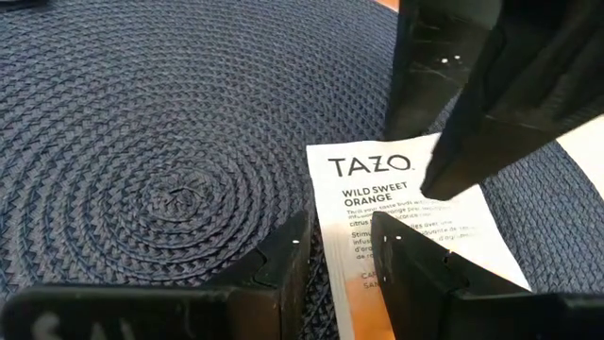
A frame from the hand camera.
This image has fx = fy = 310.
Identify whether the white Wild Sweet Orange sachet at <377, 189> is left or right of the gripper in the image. right
